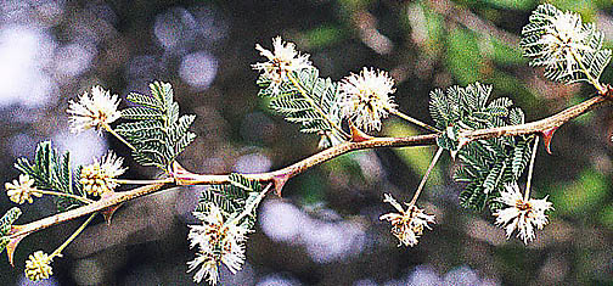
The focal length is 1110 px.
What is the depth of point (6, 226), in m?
0.272
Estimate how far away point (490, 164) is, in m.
0.294
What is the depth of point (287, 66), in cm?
27.9
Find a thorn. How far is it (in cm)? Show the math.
Location: (13, 244)
Edges: (11, 265), (17, 225)
Apparent size = sqrt((17 - 11)**2 + (265 - 225)**2) = 40 px
Physical size ~ 1.0 cm
Depth = focal length * physical size / apparent size = 1110 * 1.0 / 40 = 27.8 cm
